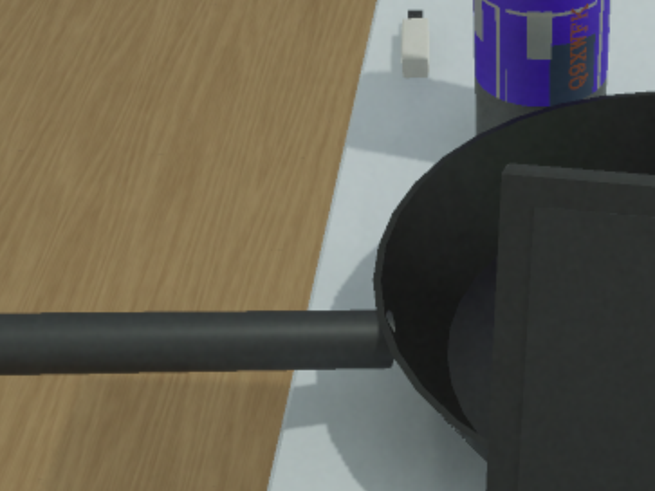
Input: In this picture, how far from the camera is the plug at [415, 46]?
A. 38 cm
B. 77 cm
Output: B.
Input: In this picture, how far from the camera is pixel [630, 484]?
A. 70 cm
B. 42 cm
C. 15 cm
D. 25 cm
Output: B.
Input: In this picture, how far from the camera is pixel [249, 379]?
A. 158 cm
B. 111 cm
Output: A.
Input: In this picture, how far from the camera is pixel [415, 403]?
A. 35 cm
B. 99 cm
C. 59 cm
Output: C.
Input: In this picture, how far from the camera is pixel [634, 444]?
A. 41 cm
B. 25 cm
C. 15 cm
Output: A.
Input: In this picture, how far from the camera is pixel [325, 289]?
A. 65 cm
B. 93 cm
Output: A.
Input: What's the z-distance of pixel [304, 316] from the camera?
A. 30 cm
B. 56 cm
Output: B.
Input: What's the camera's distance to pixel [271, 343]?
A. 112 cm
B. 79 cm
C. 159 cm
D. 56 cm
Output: D.
